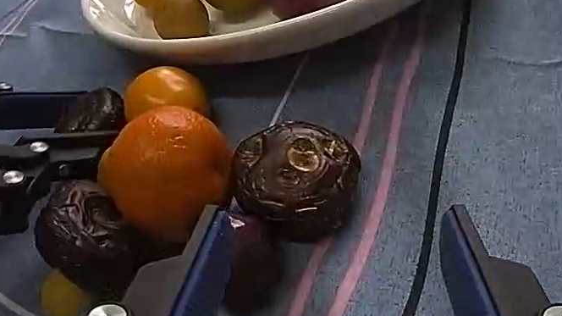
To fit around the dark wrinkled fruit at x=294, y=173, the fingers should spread 41 millimetres.
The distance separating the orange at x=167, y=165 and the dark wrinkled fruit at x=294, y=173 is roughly 40 millimetres.
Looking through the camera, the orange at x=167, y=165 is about 155 millimetres away.
